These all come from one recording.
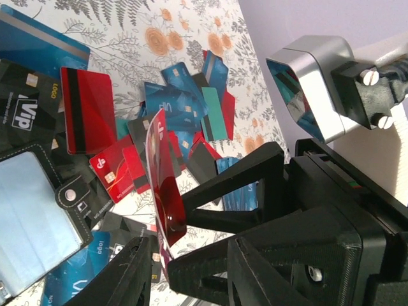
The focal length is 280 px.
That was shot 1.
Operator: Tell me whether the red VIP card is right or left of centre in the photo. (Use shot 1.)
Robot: left
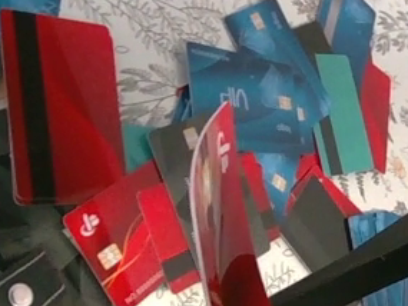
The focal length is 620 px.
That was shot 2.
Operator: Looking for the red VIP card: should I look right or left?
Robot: left
